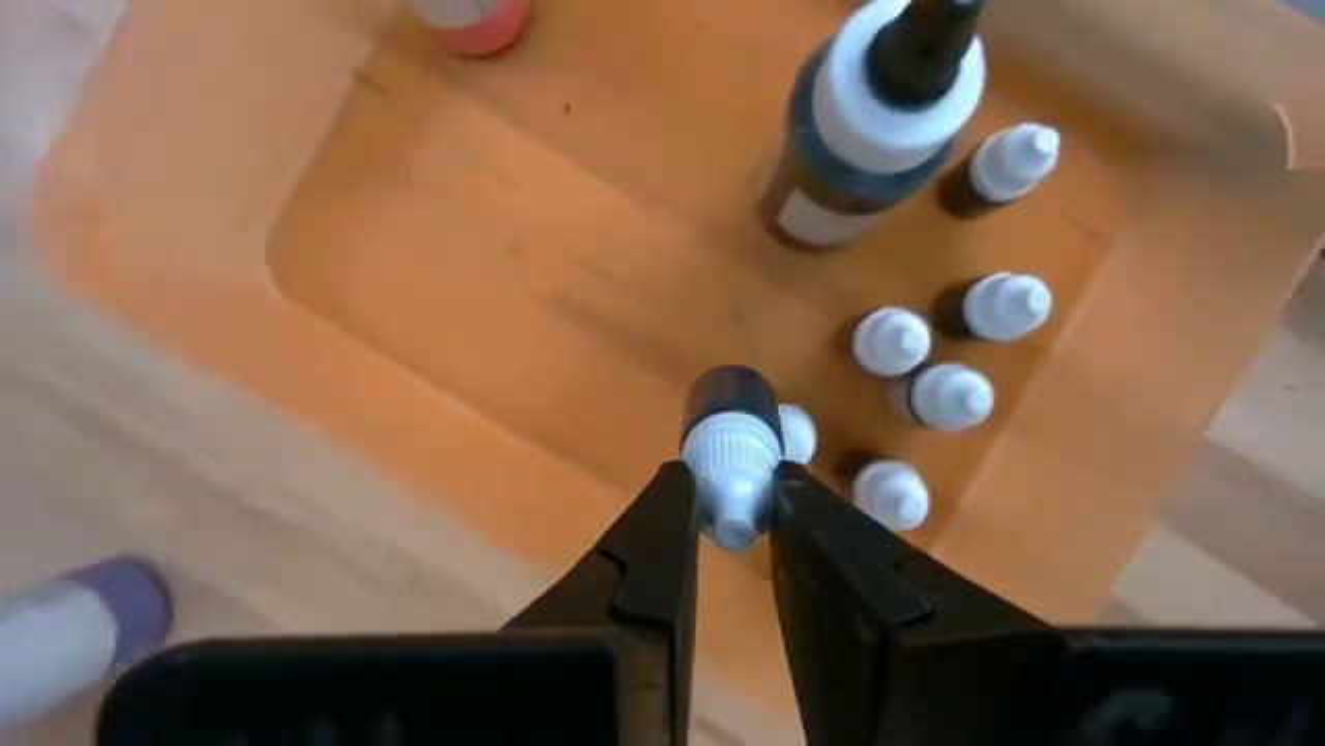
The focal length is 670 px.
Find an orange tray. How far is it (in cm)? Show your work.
Position in the image: (435, 239)
Edges: (106, 309), (1278, 309)
Span in pixels = 1278 - 106 = 1172 px
Real span ≈ 37.7 cm
Depth = focal length · real span / span in pixels = 670 · 37.7 / 1172 = 21.6 cm
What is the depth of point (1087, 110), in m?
0.200
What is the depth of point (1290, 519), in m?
0.209
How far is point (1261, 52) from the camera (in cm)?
15.5
